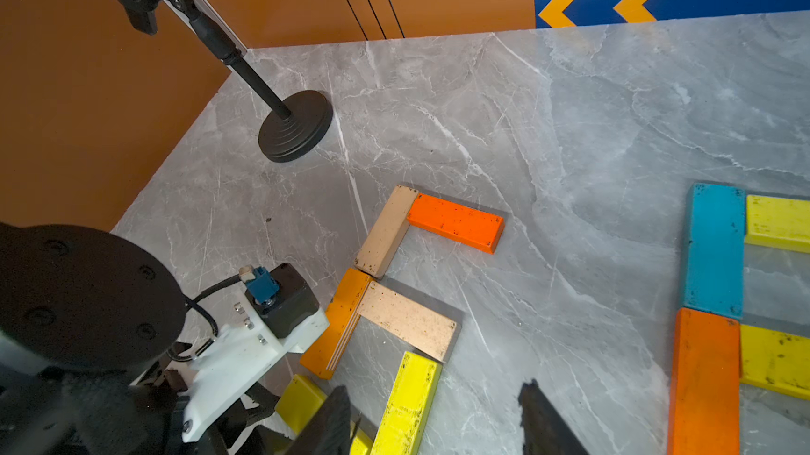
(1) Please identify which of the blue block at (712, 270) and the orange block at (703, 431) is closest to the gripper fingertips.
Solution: Between the blue block at (712, 270) and the orange block at (703, 431), the end effector is closest to the orange block.
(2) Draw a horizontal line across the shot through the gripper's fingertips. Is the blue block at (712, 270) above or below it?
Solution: In the shot, the blue block at (712, 270) is above the gripper's fingertips.
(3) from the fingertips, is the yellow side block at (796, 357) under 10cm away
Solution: No.
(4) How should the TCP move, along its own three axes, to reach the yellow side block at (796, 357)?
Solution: In the tool frame, the offset from the fingertips to the yellow side block at (796, 357) is 19.9cm to the right, 5.2cm down and 6.4cm forward.
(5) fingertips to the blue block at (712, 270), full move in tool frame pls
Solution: In the end effector's own frame, reaching the blue block at (712, 270) takes a move of 17.9cm to the right, 2.9cm down and 11.0cm forward.
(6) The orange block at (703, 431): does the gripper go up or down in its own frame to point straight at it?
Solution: For pointing at the orange block at (703, 431), the required vertical shift in the gripper frame is down.
